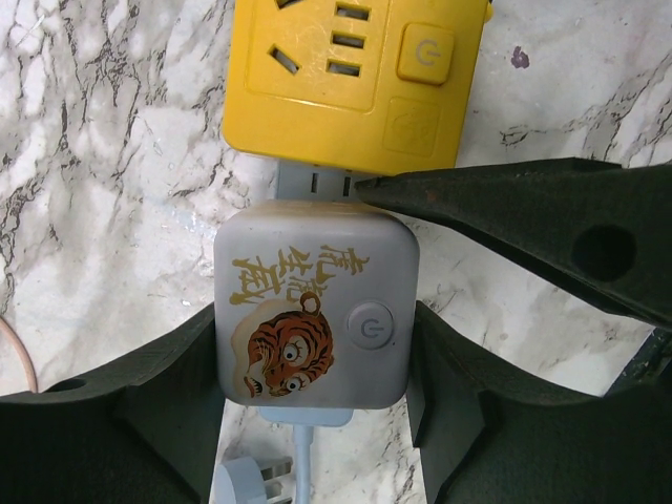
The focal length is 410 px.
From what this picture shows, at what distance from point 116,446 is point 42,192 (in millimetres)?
163

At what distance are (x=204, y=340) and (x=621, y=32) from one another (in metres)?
0.216

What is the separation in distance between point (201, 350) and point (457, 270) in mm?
134

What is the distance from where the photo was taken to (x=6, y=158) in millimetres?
180

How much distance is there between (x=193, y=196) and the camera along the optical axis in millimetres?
188

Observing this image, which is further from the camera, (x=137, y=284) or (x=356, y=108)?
(x=137, y=284)

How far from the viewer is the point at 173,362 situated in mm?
92

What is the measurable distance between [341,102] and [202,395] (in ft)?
0.277

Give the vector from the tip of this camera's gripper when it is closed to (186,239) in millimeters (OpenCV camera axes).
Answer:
(-65, -27, 43)

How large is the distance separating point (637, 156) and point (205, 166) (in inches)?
8.02

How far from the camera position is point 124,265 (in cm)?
19.3

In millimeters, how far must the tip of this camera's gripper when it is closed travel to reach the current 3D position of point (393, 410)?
100

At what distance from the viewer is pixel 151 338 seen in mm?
202

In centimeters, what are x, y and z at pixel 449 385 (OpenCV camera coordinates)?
(2.4, 2.8, 8.9)

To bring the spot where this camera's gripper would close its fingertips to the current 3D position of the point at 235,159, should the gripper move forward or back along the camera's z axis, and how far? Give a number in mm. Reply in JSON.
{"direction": "forward", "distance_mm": 36}

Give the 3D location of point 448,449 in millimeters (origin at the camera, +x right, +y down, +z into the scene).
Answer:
(24, 43, 91)

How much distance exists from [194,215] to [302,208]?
0.297 feet

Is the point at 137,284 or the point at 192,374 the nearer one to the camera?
the point at 192,374

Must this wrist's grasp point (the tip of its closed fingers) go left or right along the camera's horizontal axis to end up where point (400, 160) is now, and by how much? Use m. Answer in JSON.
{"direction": "right", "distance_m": 0.022}

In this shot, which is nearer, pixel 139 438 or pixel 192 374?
pixel 139 438

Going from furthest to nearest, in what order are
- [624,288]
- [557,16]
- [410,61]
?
[557,16] → [410,61] → [624,288]

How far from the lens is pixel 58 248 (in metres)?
0.190

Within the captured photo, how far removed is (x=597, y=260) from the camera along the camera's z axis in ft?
0.192

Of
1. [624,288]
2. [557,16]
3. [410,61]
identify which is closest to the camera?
[624,288]

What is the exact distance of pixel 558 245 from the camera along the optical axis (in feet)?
0.208

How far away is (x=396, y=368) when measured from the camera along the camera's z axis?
0.119 meters

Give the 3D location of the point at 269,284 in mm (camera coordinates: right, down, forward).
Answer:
(-19, 7, 112)
